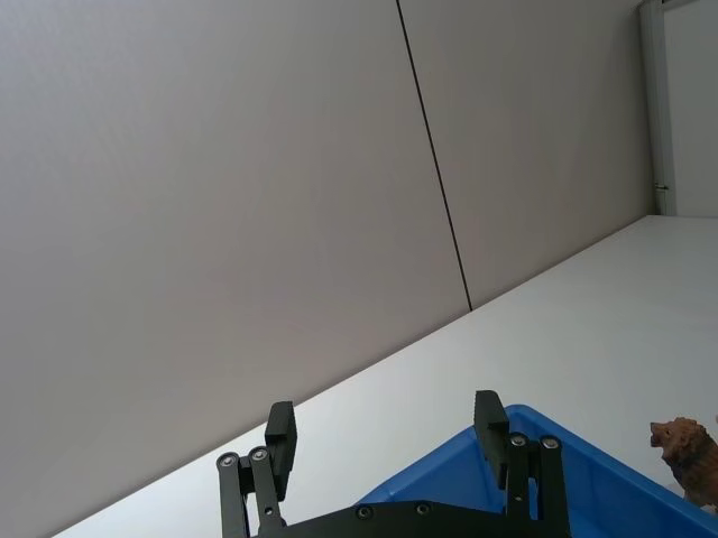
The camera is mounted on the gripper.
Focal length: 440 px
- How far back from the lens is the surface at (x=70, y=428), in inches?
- Roughly 17.0 in from the viewpoint.
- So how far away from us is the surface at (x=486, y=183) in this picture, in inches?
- I'd estimate 24.9 in.
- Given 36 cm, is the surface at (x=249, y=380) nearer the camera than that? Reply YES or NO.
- NO
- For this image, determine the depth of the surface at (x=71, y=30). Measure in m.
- Estimated at 0.397 m.
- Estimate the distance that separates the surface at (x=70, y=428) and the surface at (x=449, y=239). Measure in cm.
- Approximately 49.2 cm.
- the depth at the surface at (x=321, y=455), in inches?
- About 17.6 in from the camera.
